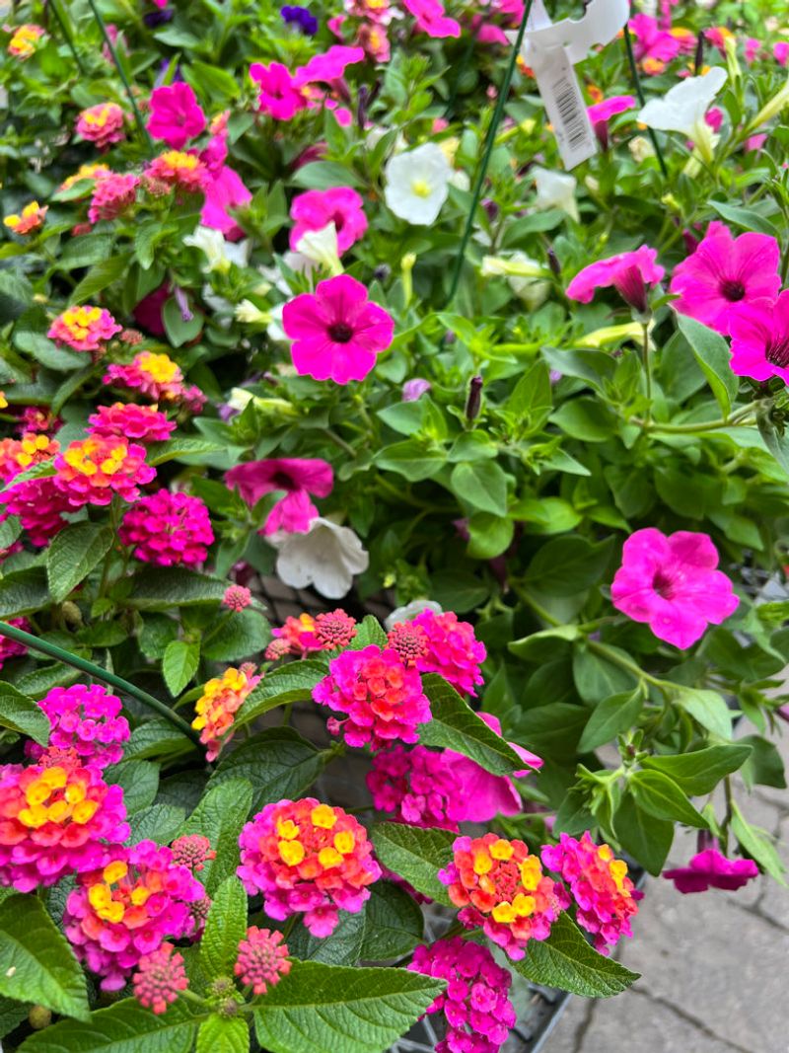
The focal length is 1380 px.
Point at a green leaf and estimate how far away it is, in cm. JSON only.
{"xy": [572, 963], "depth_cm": 49.9}
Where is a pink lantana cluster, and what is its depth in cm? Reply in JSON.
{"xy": [128, 910], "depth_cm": 46.5}
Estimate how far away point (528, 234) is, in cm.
76.0
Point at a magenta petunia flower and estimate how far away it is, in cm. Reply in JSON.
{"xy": [673, 584], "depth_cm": 63.0}
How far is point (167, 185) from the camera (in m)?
0.695
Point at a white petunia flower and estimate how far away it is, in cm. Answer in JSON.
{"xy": [320, 559], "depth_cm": 68.7}
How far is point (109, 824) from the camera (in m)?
0.477
